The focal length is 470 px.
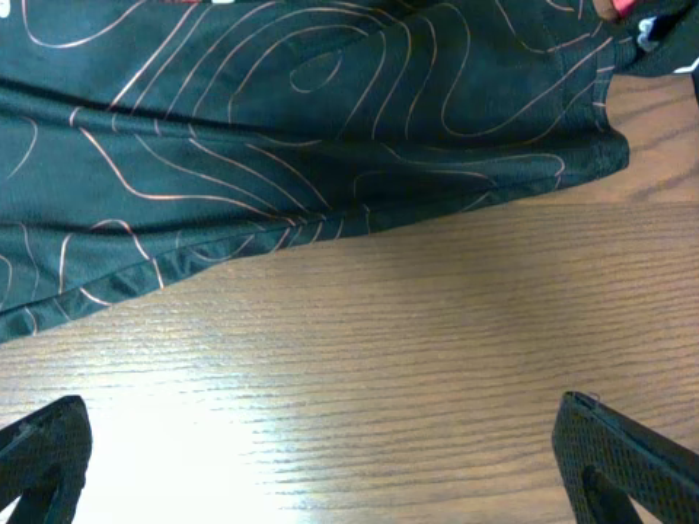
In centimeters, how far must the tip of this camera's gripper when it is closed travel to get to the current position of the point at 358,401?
14.6

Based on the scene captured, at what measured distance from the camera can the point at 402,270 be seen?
0.801 feet

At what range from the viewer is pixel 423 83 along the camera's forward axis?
0.818 feet

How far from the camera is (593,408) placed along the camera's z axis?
86mm

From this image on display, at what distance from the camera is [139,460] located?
0.217 metres

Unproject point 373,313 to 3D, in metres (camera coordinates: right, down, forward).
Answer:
(0.012, 0.026, 0.240)

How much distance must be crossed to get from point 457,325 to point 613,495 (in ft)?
0.550

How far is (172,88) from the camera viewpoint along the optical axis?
8.98 inches

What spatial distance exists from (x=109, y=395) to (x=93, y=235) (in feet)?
0.252

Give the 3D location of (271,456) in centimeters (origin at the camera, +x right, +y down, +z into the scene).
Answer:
(-3.8, 9.5, 22.8)

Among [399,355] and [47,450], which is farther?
[399,355]

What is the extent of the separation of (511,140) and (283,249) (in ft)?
0.442

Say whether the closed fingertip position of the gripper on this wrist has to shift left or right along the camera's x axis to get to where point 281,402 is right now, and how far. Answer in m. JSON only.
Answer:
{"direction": "left", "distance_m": 0.027}

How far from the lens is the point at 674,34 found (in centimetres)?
25.3

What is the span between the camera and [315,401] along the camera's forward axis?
233 millimetres

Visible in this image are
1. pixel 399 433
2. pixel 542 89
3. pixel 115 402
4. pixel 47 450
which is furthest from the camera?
pixel 542 89

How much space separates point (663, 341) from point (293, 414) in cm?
20.3

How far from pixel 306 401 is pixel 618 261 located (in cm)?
18.3

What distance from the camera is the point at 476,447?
24.5 centimetres

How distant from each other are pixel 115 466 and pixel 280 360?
0.092m

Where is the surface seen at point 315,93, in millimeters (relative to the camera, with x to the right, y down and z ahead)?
(-18, -86, 240)

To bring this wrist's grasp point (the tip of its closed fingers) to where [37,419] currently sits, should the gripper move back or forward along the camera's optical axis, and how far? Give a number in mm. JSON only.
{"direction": "back", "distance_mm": 17}

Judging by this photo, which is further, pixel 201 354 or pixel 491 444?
pixel 491 444

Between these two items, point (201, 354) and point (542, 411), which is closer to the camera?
point (201, 354)

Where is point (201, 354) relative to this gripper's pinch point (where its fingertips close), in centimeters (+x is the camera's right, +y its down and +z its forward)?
(-6.5, 1.0, 13.0)

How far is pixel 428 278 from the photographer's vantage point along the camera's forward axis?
0.246 meters

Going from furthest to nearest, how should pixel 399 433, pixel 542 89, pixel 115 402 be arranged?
pixel 542 89
pixel 399 433
pixel 115 402
